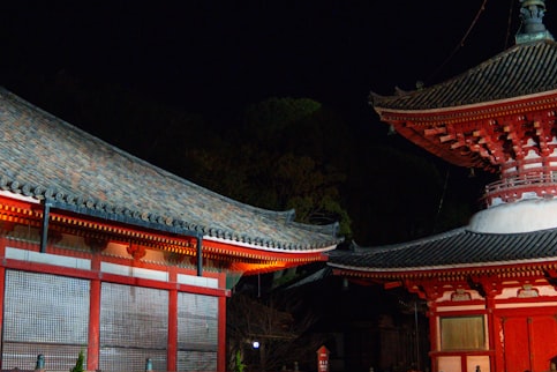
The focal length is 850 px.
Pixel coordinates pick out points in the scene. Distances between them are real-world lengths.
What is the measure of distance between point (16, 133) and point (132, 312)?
17.9 ft

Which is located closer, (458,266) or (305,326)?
(458,266)

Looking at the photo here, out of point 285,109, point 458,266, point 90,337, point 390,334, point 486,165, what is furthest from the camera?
point 285,109

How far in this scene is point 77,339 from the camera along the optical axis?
1984 cm

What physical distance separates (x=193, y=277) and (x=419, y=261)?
8.34 metres

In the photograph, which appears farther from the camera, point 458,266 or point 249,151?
point 249,151

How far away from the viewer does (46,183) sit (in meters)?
18.5

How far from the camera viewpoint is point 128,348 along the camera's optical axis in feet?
69.2

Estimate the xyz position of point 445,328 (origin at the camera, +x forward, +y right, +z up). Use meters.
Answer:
(28.99, 5.63, -4.81)

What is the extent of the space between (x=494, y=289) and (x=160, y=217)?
42.1 ft

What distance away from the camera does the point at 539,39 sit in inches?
1254

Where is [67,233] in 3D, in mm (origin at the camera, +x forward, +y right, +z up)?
(19587, -4914, -1115)

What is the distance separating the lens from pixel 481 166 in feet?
109

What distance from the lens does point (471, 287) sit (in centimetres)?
2833

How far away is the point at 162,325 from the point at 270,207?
62.6 feet

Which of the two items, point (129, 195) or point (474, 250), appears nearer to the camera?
point (129, 195)

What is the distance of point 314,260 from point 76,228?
7.64 metres

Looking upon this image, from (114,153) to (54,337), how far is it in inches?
302

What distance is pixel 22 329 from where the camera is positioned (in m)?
18.6

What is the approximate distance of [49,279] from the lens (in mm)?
19323

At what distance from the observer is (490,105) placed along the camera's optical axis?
2808cm

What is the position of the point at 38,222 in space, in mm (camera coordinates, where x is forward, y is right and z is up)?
(18133, -5178, -785)

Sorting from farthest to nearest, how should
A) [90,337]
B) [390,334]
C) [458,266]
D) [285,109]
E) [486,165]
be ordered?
[285,109] > [390,334] > [486,165] > [458,266] > [90,337]
